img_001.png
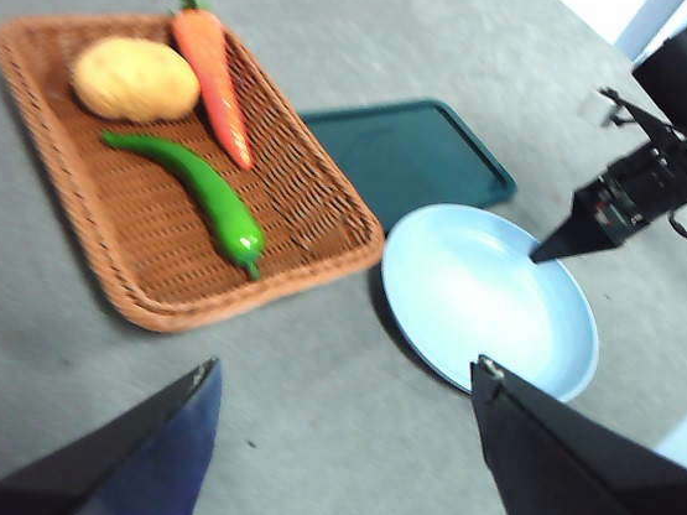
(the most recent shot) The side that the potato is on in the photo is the left.
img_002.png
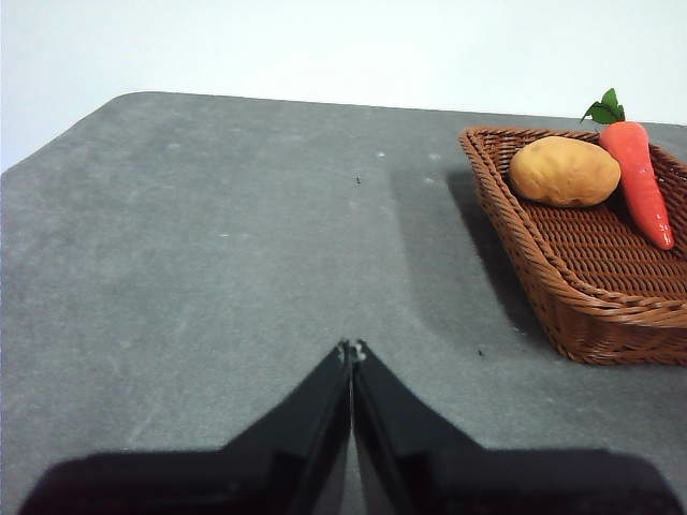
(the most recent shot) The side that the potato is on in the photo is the right.
